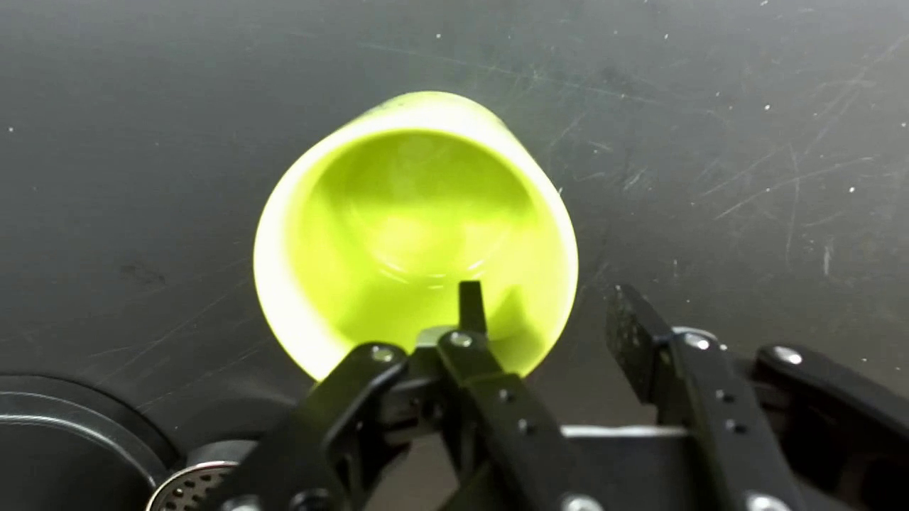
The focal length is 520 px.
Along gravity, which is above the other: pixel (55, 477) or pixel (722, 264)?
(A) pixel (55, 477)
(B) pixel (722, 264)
(A) pixel (55, 477)
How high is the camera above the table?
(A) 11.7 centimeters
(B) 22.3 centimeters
(B) 22.3 centimeters
